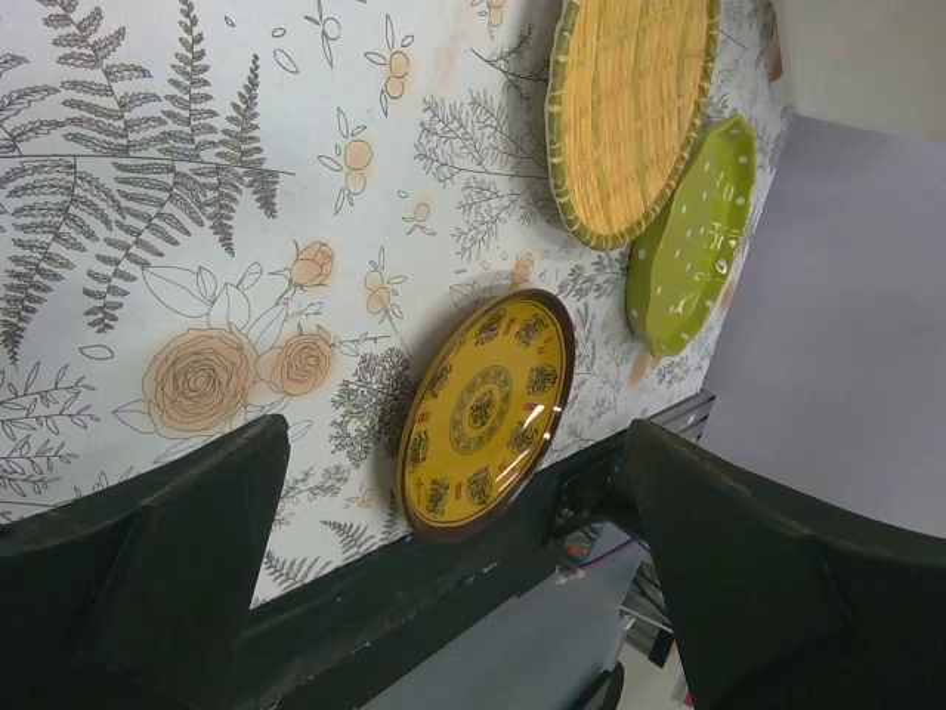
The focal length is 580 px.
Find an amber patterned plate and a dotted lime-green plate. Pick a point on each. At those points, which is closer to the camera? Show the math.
Amber patterned plate: at (491, 398), depth ≈ 33.8 cm
Dotted lime-green plate: at (682, 258), depth ≈ 48.0 cm
Comparison: 33.8 < 48.0
Closer to the camera: amber patterned plate
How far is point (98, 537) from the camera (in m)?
0.073
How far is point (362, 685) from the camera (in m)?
0.350
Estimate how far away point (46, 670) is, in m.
0.066
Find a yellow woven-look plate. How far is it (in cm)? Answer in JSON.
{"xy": [631, 59], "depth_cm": 31.6}
